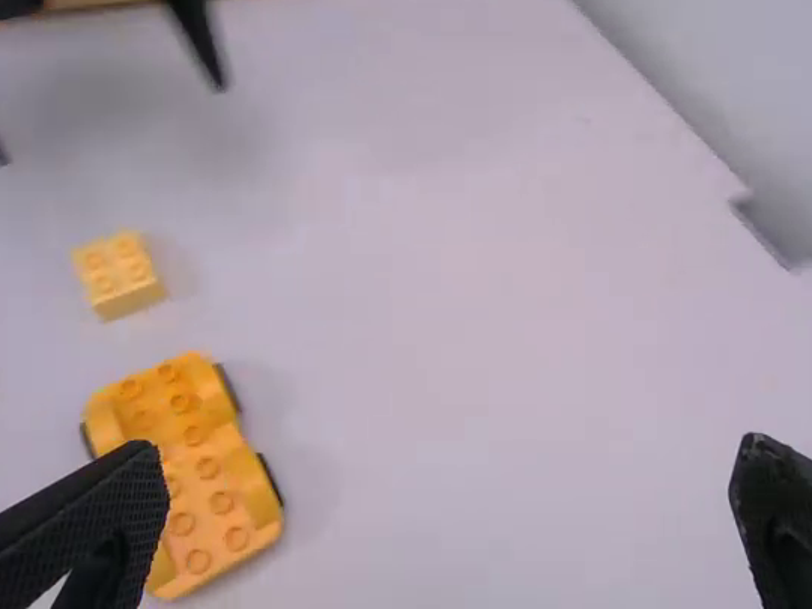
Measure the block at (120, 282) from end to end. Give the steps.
Real size ≈ 3.8 cm
Endpoints: (102, 241), (134, 311)
Size in pixels = sqrt((134 - 102)^2 + (311 - 241)^2) = 77 px
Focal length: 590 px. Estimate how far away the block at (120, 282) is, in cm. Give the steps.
Depth = focal length * real size / size in pixels = 590 * 3.8 / 77 = 29.1 cm
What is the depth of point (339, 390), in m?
0.300
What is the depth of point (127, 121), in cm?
37.3
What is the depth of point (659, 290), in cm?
37.7
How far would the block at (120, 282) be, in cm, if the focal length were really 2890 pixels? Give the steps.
Depth = focal length * real size / size in pixels = 2890 * 3.8 / 77 = 142.6 cm
